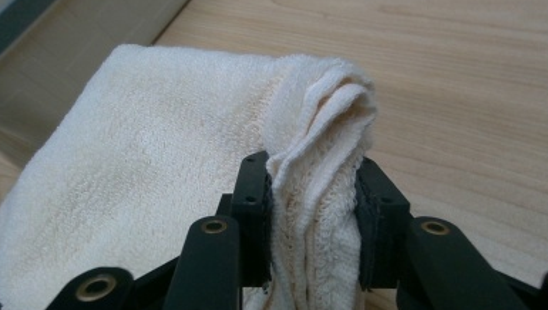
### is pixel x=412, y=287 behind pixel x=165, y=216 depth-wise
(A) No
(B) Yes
(A)

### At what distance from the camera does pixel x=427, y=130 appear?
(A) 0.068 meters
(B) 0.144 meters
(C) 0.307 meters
(B)

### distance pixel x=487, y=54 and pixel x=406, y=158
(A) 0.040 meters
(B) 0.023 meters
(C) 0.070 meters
(C)

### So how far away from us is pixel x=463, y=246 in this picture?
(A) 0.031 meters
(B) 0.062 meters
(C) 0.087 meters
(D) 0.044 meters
(B)

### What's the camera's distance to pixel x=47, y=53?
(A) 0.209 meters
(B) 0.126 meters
(A)

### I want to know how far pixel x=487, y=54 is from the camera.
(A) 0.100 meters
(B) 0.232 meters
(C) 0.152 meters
(C)

